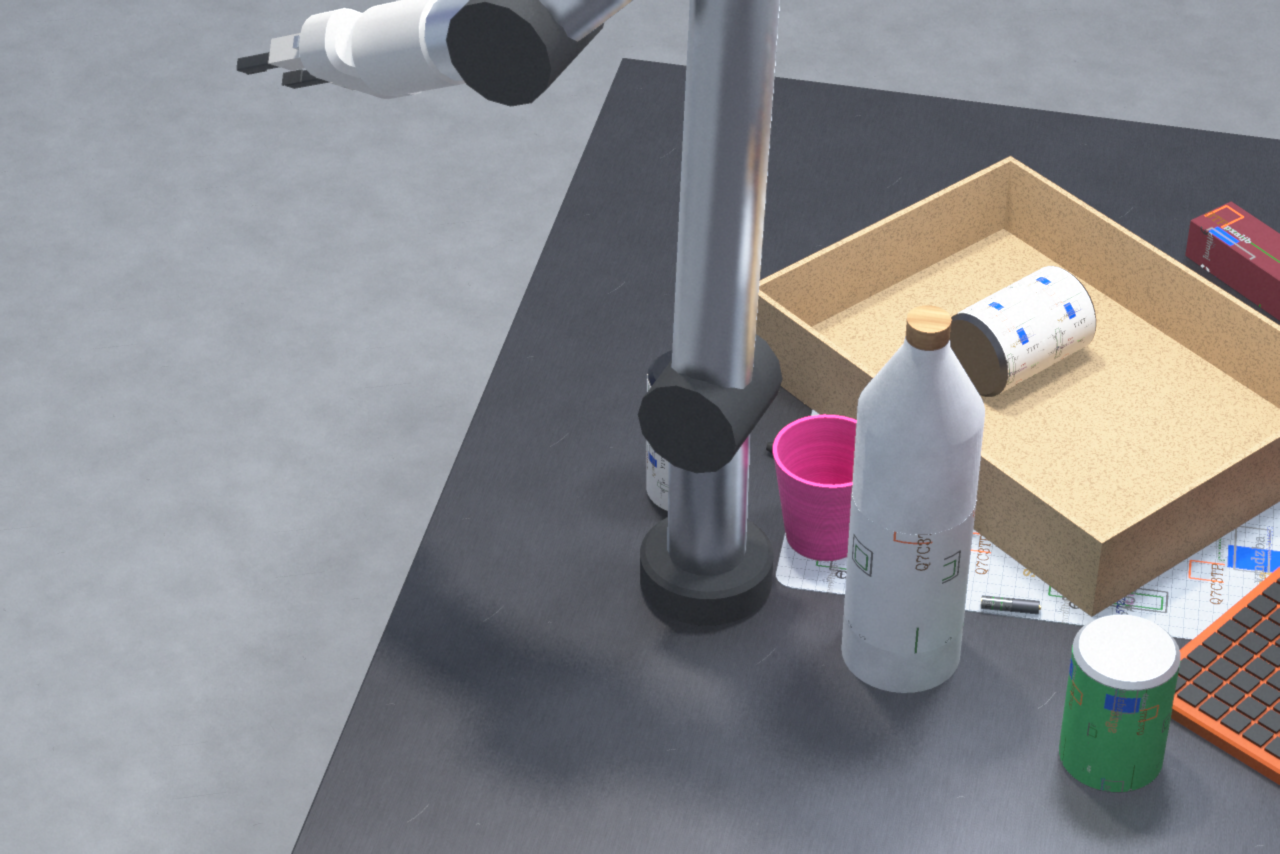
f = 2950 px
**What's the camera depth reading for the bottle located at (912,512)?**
2.04 m

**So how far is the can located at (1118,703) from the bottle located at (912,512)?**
0.19 m

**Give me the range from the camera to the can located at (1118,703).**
2.02 m

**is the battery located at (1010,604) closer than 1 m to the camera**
no

